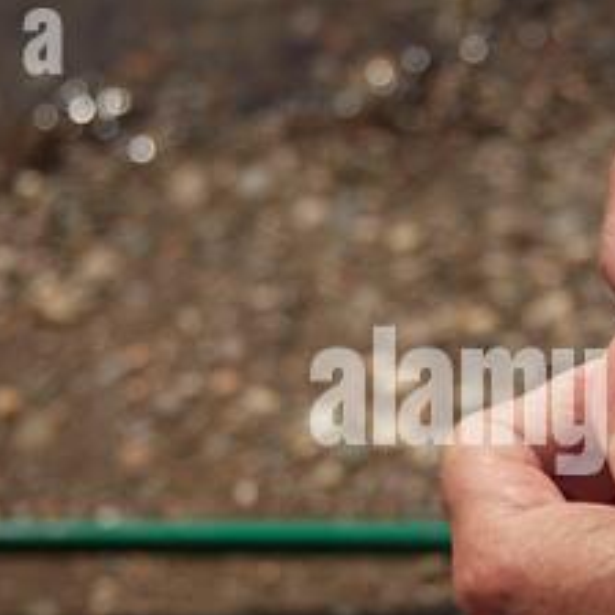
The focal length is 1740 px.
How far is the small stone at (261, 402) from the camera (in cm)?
257.2
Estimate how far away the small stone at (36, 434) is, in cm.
255.7
